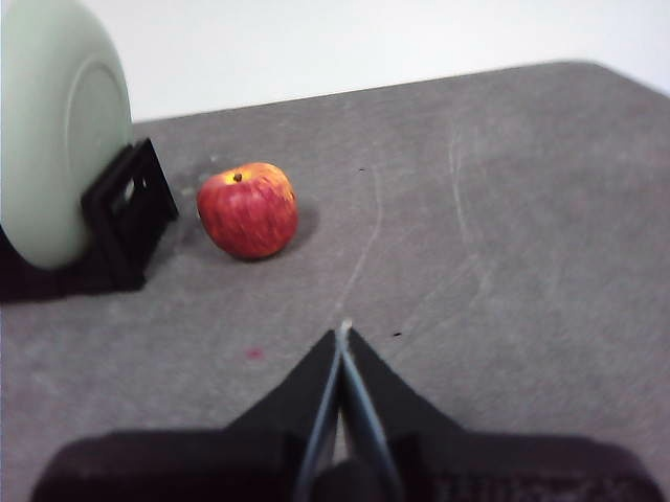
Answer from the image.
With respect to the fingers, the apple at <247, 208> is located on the left.
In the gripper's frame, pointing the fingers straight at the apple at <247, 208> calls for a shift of 6.8 centimeters to the left and 2.3 centimeters down.
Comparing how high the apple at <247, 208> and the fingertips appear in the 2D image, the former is higher.
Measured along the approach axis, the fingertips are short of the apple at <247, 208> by 21.3 centimeters.
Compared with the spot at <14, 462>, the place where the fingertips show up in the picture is higher.
